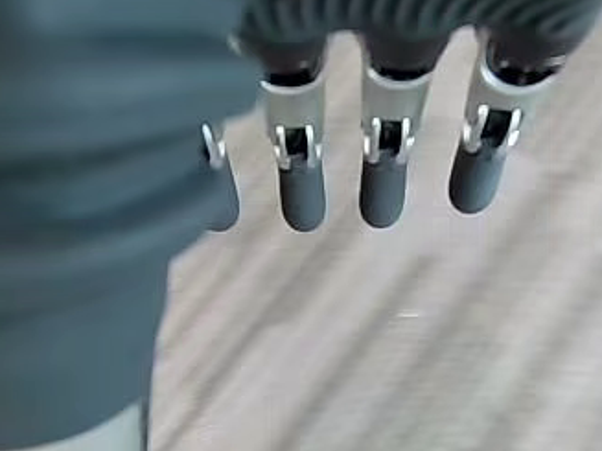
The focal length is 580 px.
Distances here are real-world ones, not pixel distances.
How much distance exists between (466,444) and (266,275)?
0.285 meters

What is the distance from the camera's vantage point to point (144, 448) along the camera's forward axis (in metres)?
0.085

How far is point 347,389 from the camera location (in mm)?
593

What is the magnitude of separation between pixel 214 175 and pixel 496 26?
5.5 centimetres

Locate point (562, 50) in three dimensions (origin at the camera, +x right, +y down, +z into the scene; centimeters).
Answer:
(4.4, -2.8, 10.8)

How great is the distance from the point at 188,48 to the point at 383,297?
593 millimetres

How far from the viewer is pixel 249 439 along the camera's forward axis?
58.4 centimetres

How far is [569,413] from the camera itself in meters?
0.550

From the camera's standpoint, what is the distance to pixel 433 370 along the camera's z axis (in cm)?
58.9

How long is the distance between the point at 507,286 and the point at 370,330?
0.149 metres

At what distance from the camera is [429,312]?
24.40 inches

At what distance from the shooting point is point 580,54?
73.8 cm

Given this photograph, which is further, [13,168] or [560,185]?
[560,185]

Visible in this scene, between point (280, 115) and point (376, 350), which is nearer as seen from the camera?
point (280, 115)

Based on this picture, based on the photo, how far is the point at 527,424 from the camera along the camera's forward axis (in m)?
0.551

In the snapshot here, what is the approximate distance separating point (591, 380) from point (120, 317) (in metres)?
0.602

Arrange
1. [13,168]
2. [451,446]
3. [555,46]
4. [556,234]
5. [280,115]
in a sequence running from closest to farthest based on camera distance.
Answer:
[13,168] → [555,46] → [280,115] → [451,446] → [556,234]

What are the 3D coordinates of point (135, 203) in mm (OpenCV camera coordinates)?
(-17, -2, 59)

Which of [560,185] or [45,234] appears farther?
[560,185]

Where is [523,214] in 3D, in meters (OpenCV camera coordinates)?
(0.241, -0.009, 0.656)

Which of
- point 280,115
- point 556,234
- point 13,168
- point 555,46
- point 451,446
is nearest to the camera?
point 13,168

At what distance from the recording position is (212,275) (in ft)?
2.244

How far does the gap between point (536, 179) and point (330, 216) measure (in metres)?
0.228
